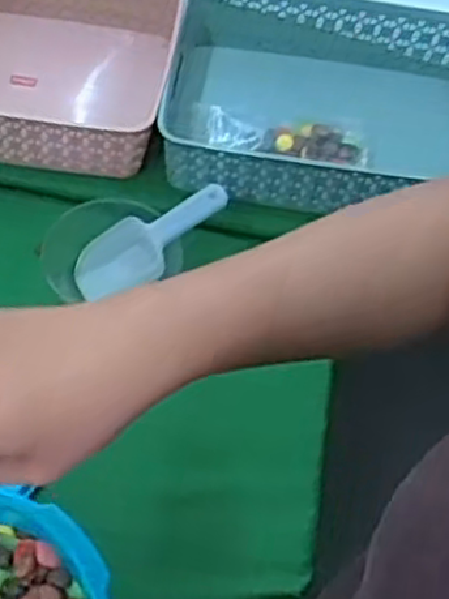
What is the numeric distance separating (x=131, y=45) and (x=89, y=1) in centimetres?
6.4

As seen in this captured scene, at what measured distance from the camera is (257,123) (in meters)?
0.916

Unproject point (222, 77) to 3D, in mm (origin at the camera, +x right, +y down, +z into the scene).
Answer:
(-3, -240, 1006)

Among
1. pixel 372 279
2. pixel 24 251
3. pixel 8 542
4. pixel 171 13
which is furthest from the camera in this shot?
pixel 171 13

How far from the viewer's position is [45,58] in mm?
991

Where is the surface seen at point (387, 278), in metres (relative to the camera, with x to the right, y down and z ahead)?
(0.078, -0.010, 0.466)

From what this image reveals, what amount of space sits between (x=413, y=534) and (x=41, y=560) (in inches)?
10.24

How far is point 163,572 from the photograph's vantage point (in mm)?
705

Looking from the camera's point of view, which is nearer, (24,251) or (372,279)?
(372,279)

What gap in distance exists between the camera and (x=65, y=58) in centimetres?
99.5

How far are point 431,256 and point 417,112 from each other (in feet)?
1.956

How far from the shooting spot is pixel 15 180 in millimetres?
874

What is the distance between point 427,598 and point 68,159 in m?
0.600

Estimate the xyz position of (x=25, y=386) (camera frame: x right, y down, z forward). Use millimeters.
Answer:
(-87, 38, 398)

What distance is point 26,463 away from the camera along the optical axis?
0.416 meters

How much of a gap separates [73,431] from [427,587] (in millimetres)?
157

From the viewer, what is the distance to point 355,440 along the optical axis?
0.751m

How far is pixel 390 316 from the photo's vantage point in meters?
0.473

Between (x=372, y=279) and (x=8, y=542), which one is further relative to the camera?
(x=8, y=542)

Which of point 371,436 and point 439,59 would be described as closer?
point 371,436

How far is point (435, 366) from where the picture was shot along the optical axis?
24.26 inches

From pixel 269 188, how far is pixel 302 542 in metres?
0.314

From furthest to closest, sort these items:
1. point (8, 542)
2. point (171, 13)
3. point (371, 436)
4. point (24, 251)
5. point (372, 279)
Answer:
point (171, 13) → point (24, 251) → point (371, 436) → point (8, 542) → point (372, 279)
